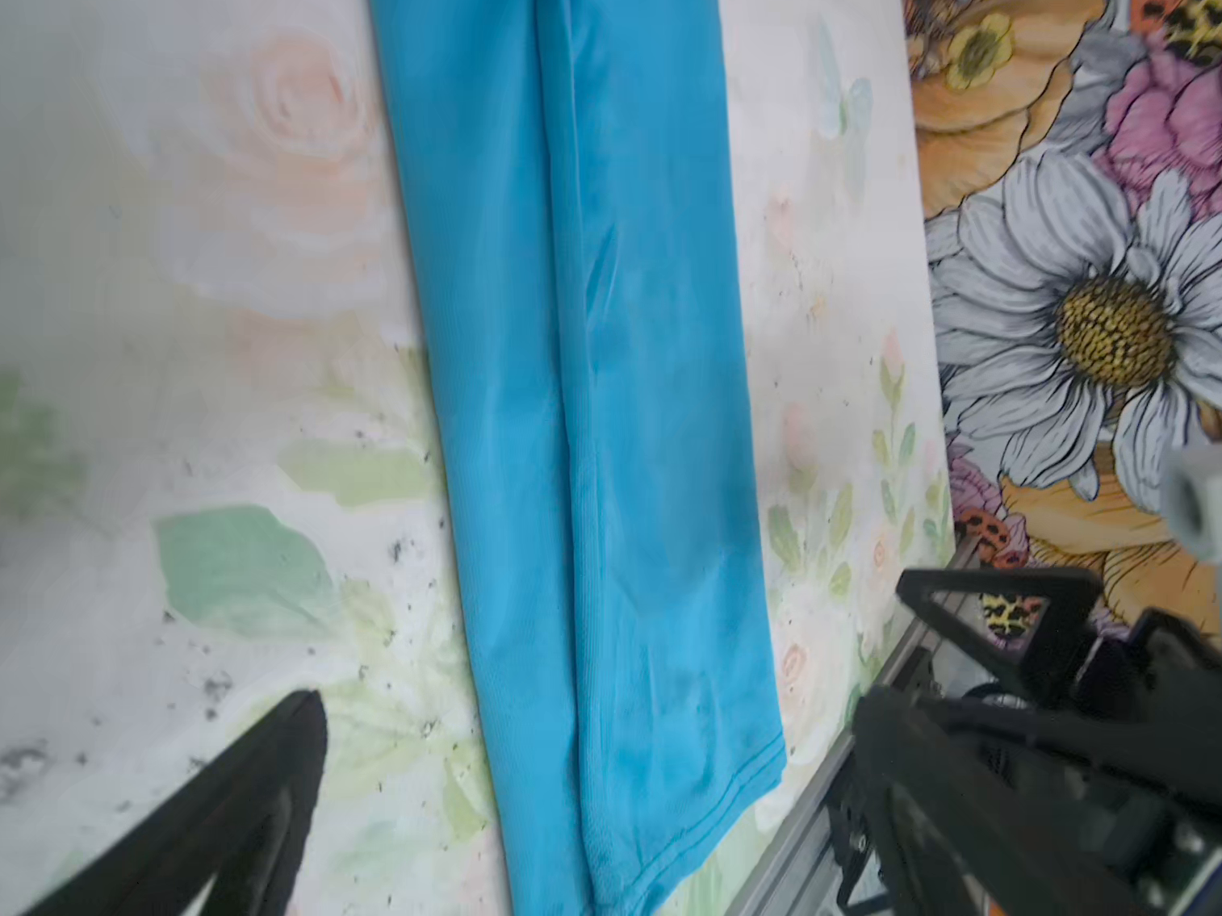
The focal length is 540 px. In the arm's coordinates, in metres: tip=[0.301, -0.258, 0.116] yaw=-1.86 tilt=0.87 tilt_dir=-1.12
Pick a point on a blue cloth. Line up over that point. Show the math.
Blue cloth: at (550, 56)
Spot straight below the gripper: (369, 608)
Offset right in the picture ≈ 0.056 m
Offset up in the picture ≈ 0.189 m
Picture right, in the arm's axes = (cos(yaw), sin(yaw)) = (cos(-1.86), sin(-1.86)) = (-0.285, -0.958)
Picture up, in the arm's axes = (-sin(yaw), cos(yaw)) = (0.958, -0.285)
Move = offset right × picture right + offset up × picture up = 0.056 × (-0.285, -0.958) + 0.189 × (0.958, -0.285) = (0.165, -0.108) m
New position = tip + move = (0.301, -0.258) + (0.165, -0.108) = (0.466, -0.366) m
Distance to move = √(0.165² + (-0.108)²) = 0.197 m
Already lined up (within 0.02 m)? 0.197 ≥ 0.02, so no
